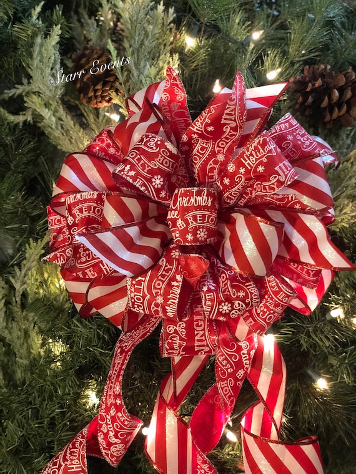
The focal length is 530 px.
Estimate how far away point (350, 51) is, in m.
0.757
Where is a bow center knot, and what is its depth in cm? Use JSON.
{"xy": [193, 216], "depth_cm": 52.6}
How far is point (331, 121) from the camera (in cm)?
69.5
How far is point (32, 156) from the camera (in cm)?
75.1
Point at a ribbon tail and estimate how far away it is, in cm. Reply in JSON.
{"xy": [222, 390], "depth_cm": 60.4}
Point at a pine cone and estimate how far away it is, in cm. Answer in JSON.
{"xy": [95, 76], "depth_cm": 69.7}
